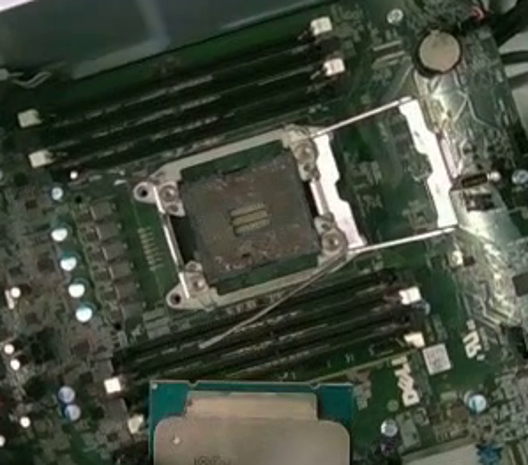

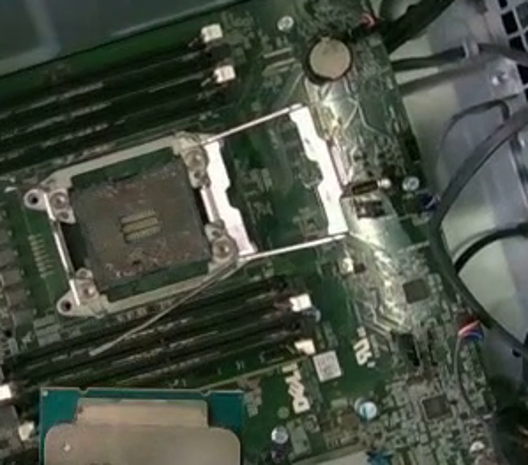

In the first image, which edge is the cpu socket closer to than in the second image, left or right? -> right
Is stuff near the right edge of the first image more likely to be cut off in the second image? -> no
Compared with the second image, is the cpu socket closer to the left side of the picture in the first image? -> no
